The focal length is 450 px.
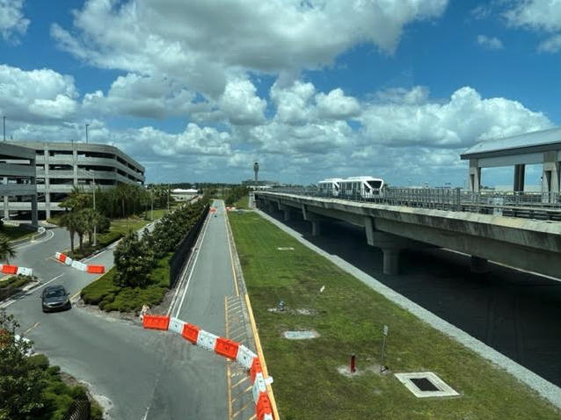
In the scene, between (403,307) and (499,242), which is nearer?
(499,242)

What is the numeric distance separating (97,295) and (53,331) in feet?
19.6

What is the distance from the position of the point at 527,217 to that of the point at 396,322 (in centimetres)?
1012

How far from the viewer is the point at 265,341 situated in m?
23.6

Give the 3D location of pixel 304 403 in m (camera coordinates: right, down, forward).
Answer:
(0.91, 7.32, 16.83)

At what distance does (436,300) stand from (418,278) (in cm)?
745

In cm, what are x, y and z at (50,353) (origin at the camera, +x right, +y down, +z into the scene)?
(-1151, 720, 2231)

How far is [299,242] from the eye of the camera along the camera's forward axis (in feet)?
224

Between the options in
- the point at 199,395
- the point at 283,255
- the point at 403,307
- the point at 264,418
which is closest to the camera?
the point at 264,418

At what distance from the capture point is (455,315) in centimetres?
2967

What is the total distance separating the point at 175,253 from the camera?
42.8m

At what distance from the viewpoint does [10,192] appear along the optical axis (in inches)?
2766

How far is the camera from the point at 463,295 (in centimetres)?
3456

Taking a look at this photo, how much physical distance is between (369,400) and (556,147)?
1701 inches

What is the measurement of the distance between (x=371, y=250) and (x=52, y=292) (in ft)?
128

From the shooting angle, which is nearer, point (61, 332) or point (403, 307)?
point (61, 332)

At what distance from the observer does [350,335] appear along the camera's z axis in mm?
24844

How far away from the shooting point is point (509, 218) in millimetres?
22156

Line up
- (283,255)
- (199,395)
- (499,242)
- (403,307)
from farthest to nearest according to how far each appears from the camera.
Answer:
(283,255), (403,307), (499,242), (199,395)

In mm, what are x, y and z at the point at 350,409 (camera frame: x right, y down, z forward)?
(2579, 7379, 16438)

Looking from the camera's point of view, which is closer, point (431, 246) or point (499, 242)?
point (499, 242)

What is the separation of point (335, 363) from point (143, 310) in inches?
552

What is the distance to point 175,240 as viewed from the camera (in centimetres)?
5016
